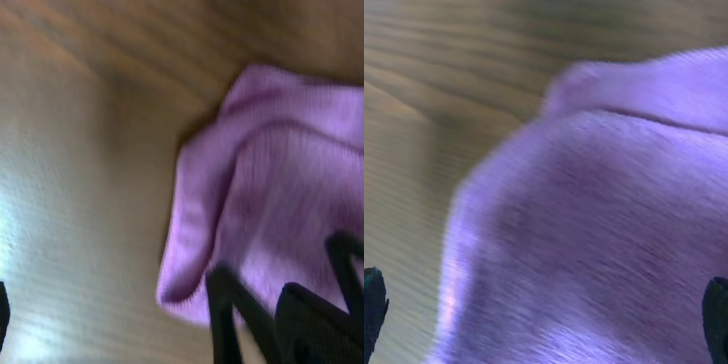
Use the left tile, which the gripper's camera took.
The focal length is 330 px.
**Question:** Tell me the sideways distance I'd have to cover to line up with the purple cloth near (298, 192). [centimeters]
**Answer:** Just about 10.2 centimeters to the right.

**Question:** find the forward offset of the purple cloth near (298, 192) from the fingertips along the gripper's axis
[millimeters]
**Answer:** Approx. 114 millimeters.

